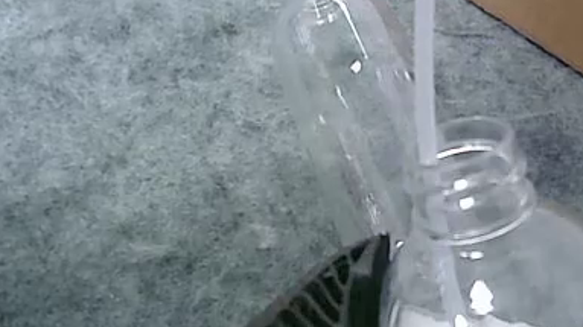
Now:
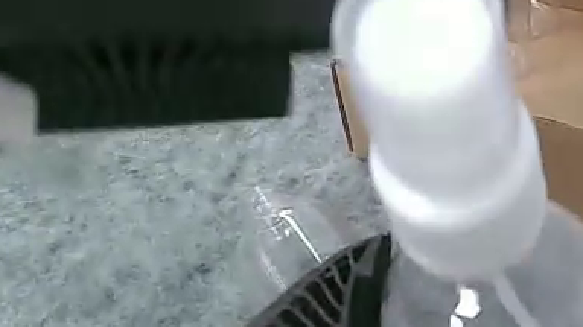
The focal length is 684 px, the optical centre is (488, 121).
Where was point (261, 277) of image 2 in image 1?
[295, 53]
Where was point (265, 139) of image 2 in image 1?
out of view
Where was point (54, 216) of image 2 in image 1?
out of view
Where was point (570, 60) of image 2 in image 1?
out of view
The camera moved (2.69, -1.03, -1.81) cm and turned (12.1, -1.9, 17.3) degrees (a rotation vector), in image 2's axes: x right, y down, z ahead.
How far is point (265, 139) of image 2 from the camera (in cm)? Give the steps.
In image 1: out of view, so can't triangulate
Depth by eye ≈ 30.7 cm
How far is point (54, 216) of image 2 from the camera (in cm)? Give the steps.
In image 1: out of view, so can't triangulate
Depth by eye ≈ 27.6 cm
